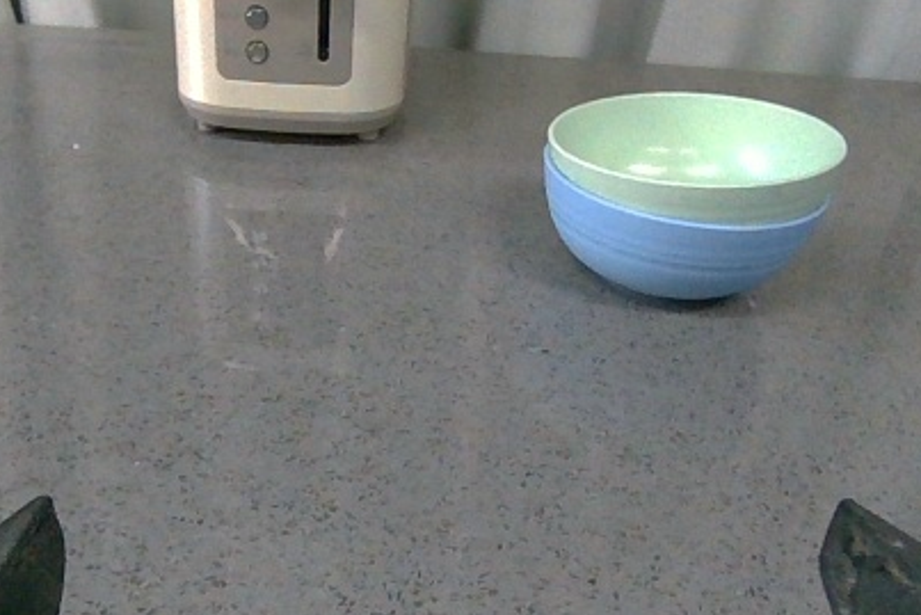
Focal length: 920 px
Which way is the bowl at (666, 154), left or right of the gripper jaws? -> right
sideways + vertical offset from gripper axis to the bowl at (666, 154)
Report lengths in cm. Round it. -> 16 to the right; 8 down
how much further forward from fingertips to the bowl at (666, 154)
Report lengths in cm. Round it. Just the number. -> 38
